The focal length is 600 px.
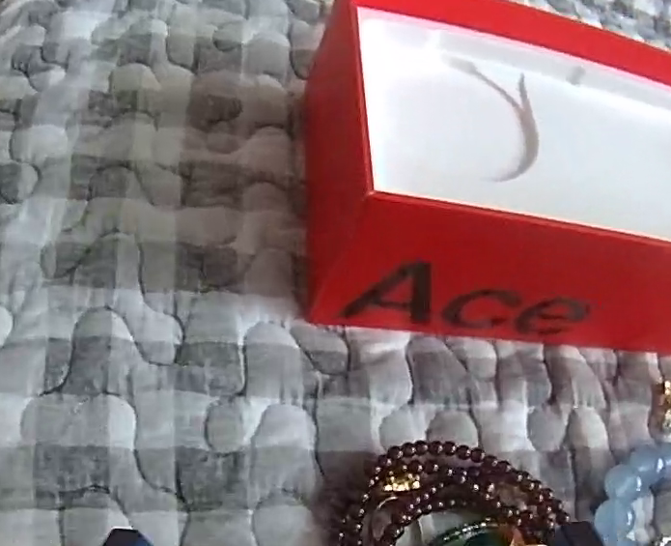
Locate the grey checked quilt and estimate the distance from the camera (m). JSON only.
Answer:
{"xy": [160, 445], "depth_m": 0.167}

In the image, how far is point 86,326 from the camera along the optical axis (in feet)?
0.590

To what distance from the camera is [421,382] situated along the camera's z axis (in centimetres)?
19.9

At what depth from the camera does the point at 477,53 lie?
223mm

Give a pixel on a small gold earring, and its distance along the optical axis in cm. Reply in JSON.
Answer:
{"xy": [670, 401], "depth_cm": 21.5}

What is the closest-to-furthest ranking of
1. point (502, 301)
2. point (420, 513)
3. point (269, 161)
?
1. point (420, 513)
2. point (502, 301)
3. point (269, 161)

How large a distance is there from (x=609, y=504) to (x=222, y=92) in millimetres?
182

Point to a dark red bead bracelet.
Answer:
[451, 493]

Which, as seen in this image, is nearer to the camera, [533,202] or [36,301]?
[36,301]

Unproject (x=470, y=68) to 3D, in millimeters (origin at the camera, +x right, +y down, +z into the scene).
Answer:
(43, -67, 222)

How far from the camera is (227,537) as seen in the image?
158 mm

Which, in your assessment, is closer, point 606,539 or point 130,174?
point 606,539

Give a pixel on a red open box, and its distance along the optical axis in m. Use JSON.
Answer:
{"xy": [547, 291], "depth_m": 0.190}

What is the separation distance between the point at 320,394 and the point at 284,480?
1.04 inches

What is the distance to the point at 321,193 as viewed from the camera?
20.3 centimetres

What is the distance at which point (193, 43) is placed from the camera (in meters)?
0.249

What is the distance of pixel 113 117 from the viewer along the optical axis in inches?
8.73

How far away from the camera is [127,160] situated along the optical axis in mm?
213

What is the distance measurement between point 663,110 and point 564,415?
12.1cm

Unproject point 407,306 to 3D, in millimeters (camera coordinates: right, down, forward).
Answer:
(20, 9, 194)

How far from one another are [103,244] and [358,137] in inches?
3.13
